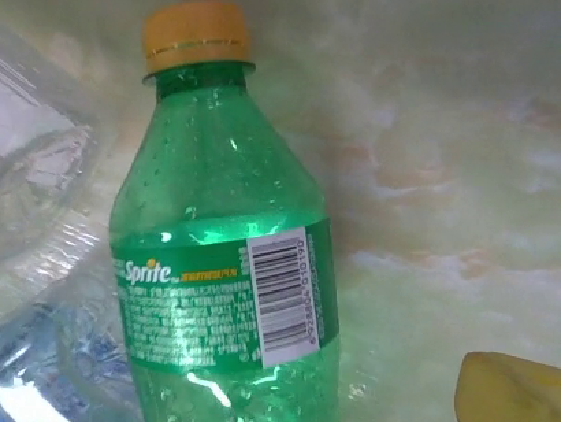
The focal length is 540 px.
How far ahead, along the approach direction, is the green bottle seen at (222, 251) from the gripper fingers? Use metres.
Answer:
Something like 0.037 m.
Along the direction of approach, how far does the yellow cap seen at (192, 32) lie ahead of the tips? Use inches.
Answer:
3.0 in or so.
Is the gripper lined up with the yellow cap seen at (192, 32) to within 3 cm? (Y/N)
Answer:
N
